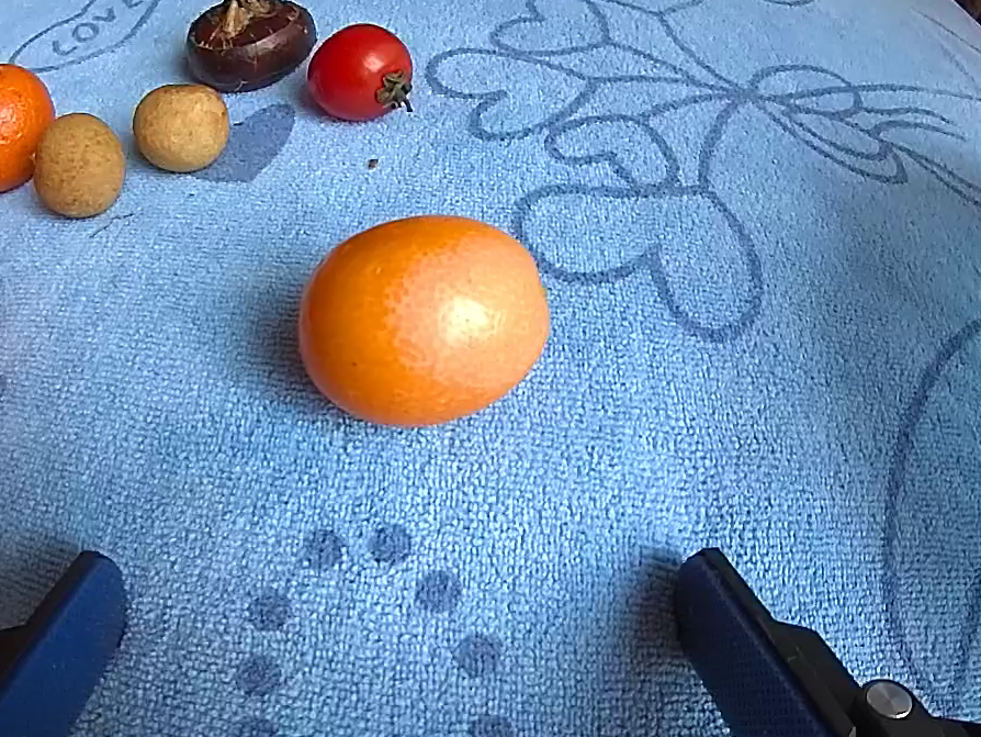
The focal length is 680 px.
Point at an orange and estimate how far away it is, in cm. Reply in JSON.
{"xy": [423, 317], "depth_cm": 10.6}
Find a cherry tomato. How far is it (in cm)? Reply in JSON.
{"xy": [361, 69], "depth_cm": 16.8}
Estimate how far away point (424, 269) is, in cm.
10.7
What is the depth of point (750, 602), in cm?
8.4
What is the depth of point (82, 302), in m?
0.15
